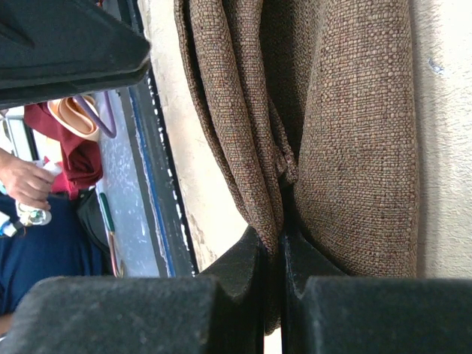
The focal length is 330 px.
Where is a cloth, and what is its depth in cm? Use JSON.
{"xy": [298, 64], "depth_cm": 11.8}
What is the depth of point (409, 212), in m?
0.093
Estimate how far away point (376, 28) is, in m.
0.087
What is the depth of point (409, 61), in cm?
8.7
